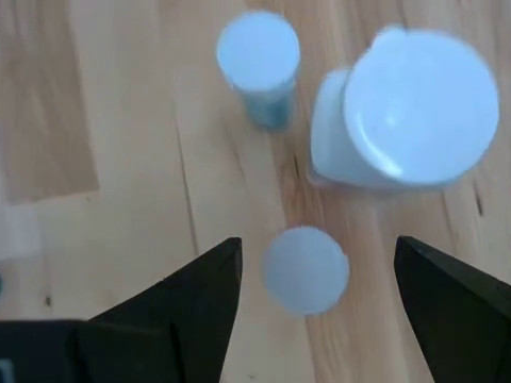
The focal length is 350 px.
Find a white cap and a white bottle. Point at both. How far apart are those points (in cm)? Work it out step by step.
White cap: pixel (307, 270), depth ≈ 10.5 cm
White bottle: pixel (406, 116), depth ≈ 8.5 cm
Gap in the image plane ≈ 4.8 cm
Depth gap = 10.5 - 8.5 = 2.0 cm
Total distance = sqrt(gap in the image plane^2 + depth gap^2) = sqrt(4.8^2 + 2.0^2) = 5.2 cm
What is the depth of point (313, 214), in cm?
16.7
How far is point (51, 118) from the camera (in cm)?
17.0
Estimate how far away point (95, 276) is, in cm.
16.7
